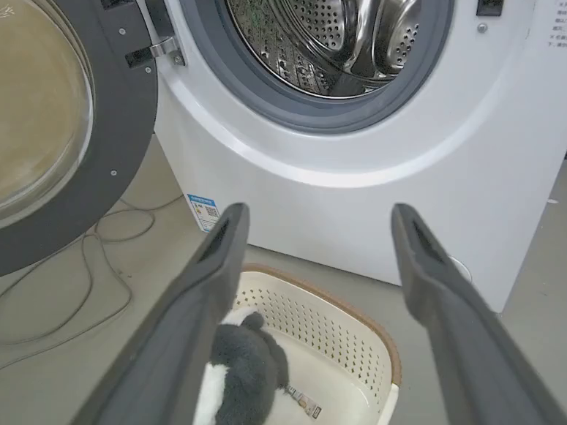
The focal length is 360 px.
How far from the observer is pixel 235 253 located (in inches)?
3.77

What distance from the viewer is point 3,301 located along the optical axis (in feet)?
2.69

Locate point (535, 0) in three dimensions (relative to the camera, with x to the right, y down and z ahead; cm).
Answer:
(21.5, -18.1, 27.7)

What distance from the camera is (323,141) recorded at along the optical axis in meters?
0.51

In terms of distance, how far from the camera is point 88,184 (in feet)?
1.65

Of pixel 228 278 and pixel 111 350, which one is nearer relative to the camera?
pixel 228 278

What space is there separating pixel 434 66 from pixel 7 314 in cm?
92.2

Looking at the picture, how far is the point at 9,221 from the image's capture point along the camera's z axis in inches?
18.00

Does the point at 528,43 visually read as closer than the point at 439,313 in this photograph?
No

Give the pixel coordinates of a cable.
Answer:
[66, 285]

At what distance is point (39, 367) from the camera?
677 millimetres

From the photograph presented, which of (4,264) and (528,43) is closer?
(528,43)

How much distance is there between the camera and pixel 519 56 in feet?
1.01

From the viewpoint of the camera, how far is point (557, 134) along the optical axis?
0.34 metres

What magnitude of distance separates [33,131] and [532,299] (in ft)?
2.55

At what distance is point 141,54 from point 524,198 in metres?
0.52

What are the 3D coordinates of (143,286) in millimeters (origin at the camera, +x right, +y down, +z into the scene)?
(-288, 151, 776)

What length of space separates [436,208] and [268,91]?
0.960 ft

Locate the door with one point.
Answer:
(116, 115)
